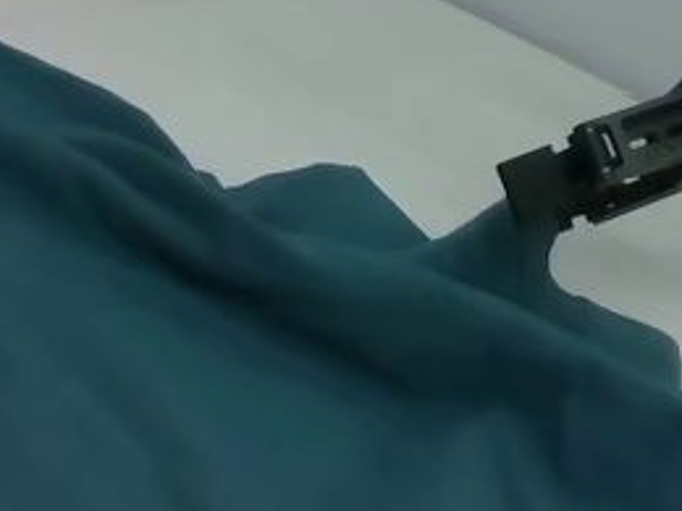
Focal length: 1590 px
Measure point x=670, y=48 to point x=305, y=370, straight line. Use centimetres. 45.0
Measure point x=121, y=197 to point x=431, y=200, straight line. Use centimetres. 15.9
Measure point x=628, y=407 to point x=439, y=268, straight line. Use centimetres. 7.3
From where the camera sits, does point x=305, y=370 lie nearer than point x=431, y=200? yes
